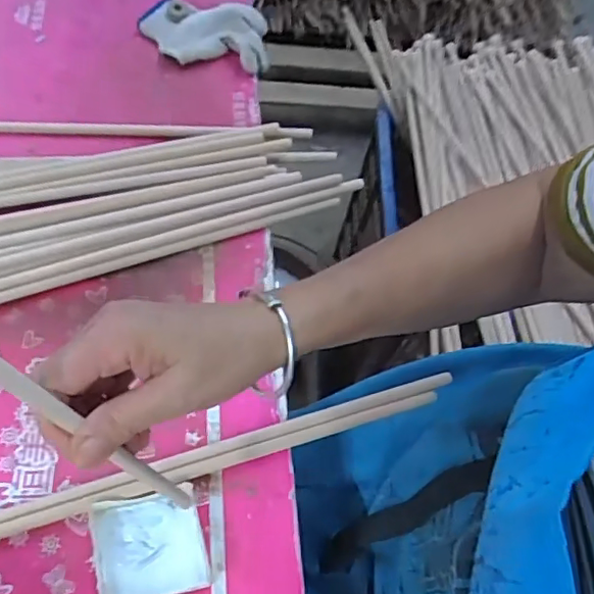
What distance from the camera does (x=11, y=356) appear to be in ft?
1.450

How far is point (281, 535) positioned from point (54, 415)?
20.8cm

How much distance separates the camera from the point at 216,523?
1.290ft

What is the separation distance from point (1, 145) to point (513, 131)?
840 mm

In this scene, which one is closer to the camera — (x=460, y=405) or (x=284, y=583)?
(x=284, y=583)

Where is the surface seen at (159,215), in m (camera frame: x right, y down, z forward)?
(-0.131, -0.070, 0.523)

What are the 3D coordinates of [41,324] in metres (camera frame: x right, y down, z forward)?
(-0.225, 0.025, 0.468)

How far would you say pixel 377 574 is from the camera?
46.1 centimetres

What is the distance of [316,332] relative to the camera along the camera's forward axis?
0.324m

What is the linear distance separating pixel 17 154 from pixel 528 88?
2.915ft

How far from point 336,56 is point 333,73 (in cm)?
4.6

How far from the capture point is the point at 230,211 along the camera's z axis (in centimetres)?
53.5

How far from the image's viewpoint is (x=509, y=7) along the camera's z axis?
157.8 cm

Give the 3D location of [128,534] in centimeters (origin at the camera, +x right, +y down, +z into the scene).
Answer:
(-12.2, 17.0, 37.4)

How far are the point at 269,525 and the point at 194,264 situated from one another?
24.3cm

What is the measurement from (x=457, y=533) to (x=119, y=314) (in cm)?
26.4

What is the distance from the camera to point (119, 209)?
523mm

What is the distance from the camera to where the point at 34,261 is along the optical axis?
0.484 m

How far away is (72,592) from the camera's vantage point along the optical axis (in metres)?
0.348
